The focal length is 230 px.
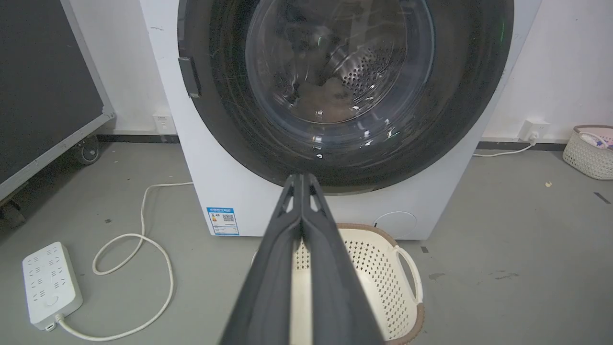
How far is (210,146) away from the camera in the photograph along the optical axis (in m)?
0.473

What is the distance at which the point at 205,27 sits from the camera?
0.328 meters

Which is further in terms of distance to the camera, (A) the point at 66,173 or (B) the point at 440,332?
(A) the point at 66,173

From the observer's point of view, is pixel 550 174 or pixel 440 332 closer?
pixel 440 332

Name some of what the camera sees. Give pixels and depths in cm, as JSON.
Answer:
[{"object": "perforated drum", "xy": [368, 71], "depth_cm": 41.4}]

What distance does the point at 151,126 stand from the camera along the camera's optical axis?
3.379 feet

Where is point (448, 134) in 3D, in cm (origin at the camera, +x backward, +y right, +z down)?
(-39.4, 24.0, -8.4)

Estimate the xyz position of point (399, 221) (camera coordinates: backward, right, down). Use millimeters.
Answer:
(-603, 238, 99)

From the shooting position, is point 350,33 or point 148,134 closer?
point 350,33

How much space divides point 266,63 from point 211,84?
10.0 cm

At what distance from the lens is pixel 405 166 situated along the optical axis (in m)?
0.438

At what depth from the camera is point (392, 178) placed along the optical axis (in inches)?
18.00

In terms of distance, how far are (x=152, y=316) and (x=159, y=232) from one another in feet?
0.821

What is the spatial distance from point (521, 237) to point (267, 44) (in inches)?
35.35

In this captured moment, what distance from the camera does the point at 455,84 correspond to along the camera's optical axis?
0.354m

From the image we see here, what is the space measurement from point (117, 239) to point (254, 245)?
1.329 ft

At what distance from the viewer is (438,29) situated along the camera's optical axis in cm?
33.5

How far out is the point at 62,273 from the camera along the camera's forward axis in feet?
1.773
